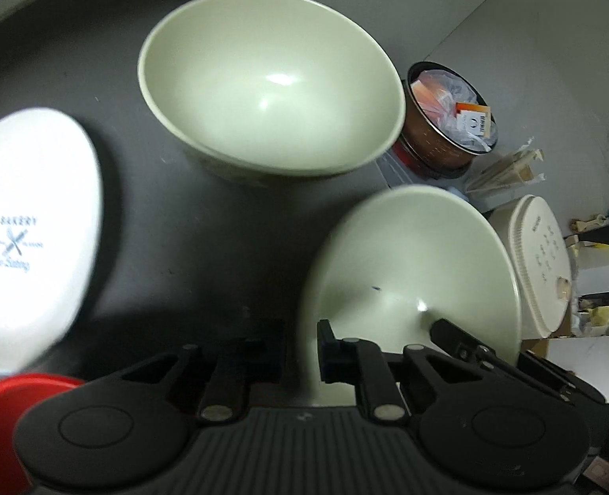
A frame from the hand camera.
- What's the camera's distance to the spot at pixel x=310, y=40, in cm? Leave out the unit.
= 17.0
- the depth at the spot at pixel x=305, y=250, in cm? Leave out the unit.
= 19.3
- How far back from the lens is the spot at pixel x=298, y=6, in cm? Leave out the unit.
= 15.1
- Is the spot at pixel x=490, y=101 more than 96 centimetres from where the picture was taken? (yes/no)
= No
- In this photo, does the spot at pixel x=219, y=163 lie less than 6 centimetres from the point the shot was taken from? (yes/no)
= No
